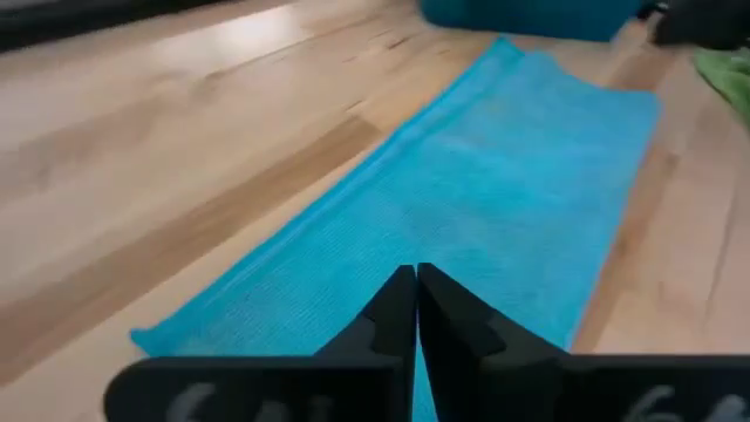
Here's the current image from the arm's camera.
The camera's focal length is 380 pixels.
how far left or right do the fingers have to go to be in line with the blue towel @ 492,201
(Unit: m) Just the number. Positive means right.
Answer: +0.063
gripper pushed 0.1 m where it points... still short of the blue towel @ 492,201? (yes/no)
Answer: yes
